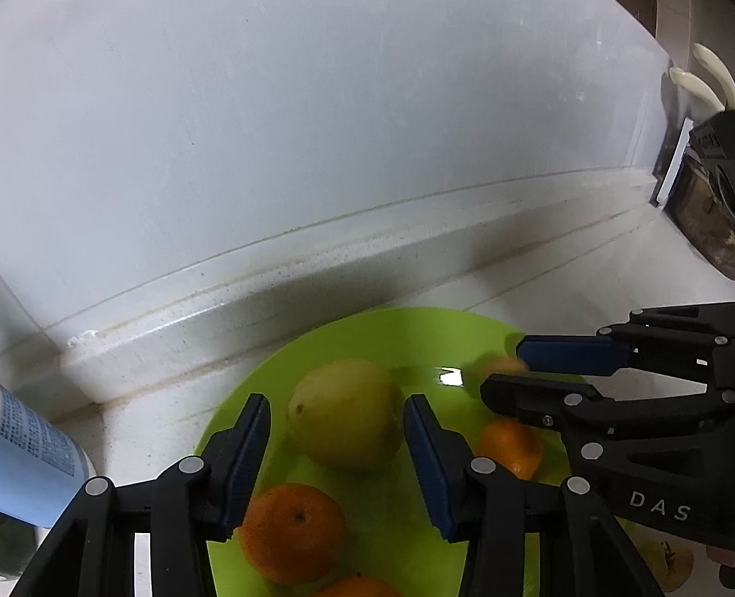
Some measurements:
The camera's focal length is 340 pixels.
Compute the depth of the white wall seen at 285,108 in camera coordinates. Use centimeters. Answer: About 12.4cm
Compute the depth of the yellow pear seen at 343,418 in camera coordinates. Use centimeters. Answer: About 10.9cm
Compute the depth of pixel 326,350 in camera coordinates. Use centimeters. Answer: About 17.3cm
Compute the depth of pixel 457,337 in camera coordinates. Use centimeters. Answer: About 18.2cm
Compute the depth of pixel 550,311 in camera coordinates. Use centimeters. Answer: About 22.3cm
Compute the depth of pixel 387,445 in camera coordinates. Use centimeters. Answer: About 11.2cm
